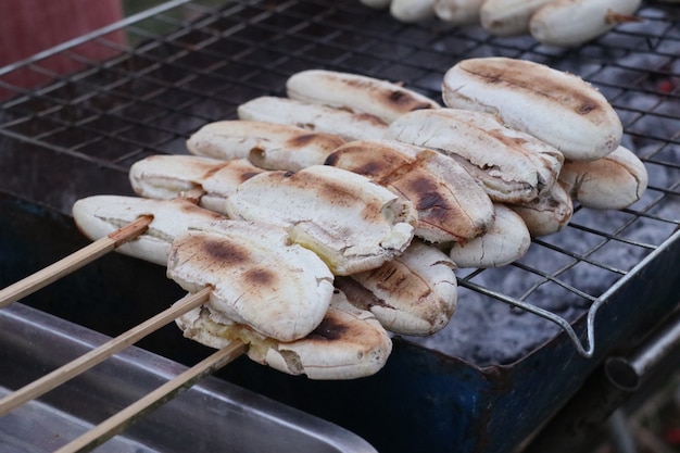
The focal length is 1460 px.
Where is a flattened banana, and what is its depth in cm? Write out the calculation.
Position in the image: (311, 352)
Opposite edges: (178, 326), (391, 350)
Span in the image = √((391 - 178)² + (350 - 326)²) = 214 px
Real span ≈ 10.0 cm
Depth = focal length · real span / span in the image = 1460 · 10.0 / 214 = 68.2 cm
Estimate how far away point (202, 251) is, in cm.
71.7
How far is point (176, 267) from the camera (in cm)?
71.3
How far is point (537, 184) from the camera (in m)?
0.76
